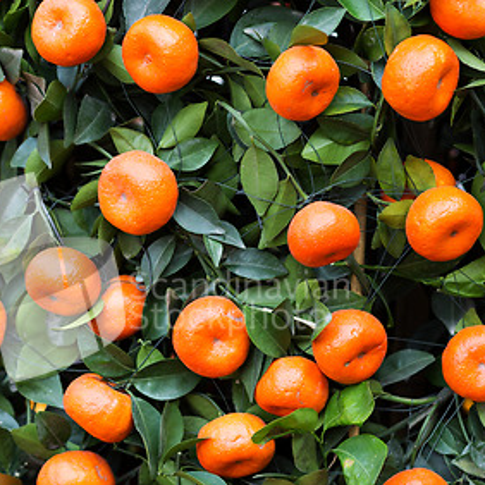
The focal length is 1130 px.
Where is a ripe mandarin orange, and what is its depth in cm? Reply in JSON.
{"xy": [420, 78], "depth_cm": 63.8}
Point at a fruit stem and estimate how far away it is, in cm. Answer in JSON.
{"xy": [408, 399], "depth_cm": 68.9}
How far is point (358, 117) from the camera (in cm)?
67.8
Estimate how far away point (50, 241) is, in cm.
70.7
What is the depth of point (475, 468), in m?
0.686
